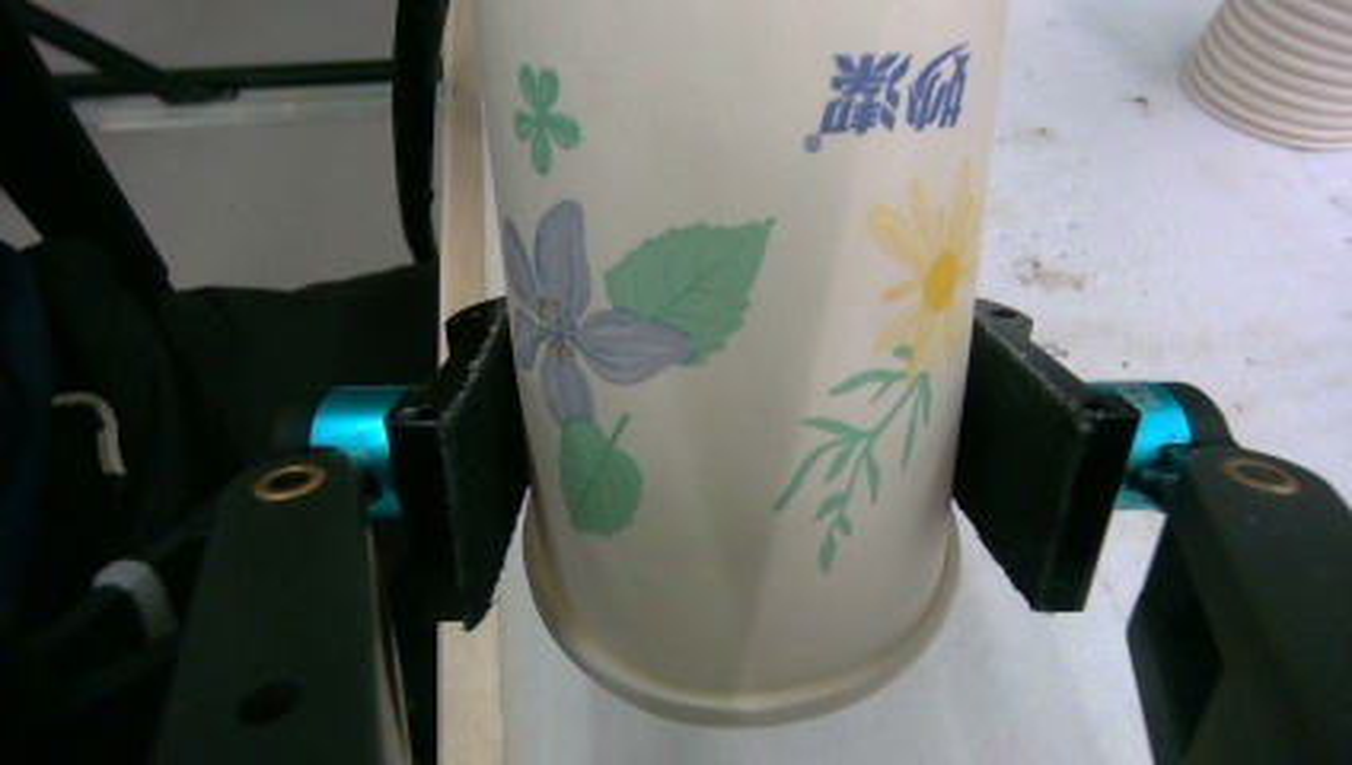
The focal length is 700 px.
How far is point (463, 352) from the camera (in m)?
0.088
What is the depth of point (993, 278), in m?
0.219
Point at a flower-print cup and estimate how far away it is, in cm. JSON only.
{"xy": [738, 145], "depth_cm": 6.2}
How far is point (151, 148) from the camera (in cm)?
125.0
